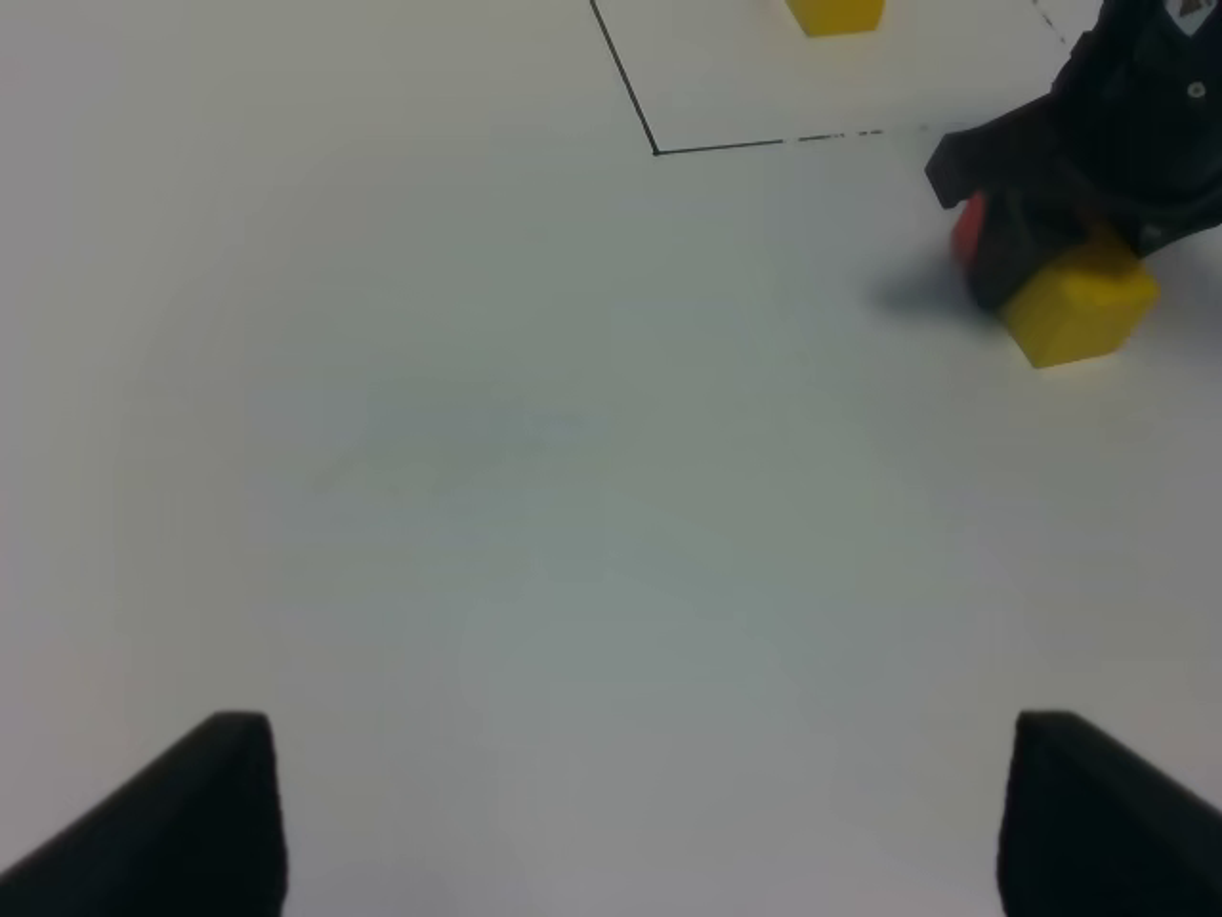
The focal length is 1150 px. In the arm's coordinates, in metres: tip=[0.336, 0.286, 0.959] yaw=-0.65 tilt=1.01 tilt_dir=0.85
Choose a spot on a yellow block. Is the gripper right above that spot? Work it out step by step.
Yellow block: at (1083, 304)
Spot straight below the gripper: below the picture
Error right in the picture ≈ 0.193 m
Error up in the picture ≈ 0.248 m
Picture right, in the arm's axes = (cos(yaw), sin(yaw)) = (cos(-0.65), sin(-0.65)) = (0.796, -0.605)
Picture up, in the arm's axes = (-sin(yaw), cos(yaw)) = (0.605, 0.796)
Move = error right · picture right + error up · picture up = 0.193 · (0.796, -0.605) + 0.248 · (0.605, 0.796) = (0.304, 0.081) m
Target = tip + move = (0.336, 0.286) + (0.304, 0.081) = (0.640, 0.367) m
Length of the move = √(0.304² + 0.081²) = 0.315 m
Lined up (within 0.02 m)? 0.315 ≥ 0.02, so no
